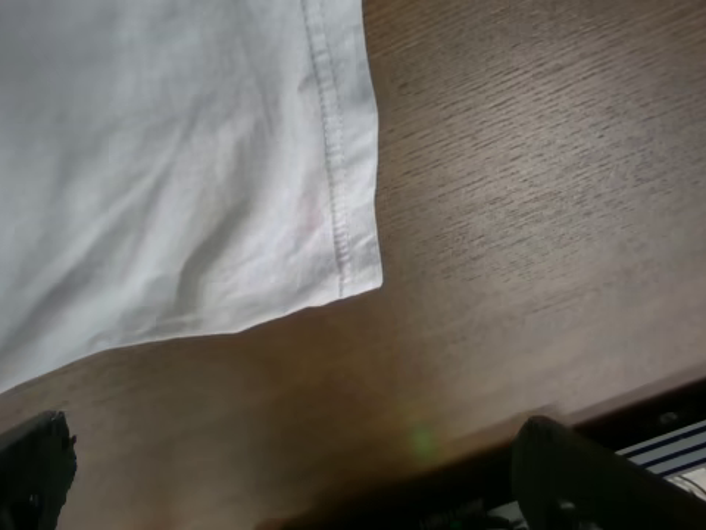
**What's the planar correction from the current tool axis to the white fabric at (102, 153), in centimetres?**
Left: 7.2 cm, up: 3.4 cm

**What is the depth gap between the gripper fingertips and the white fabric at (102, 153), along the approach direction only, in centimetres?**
10.8 cm

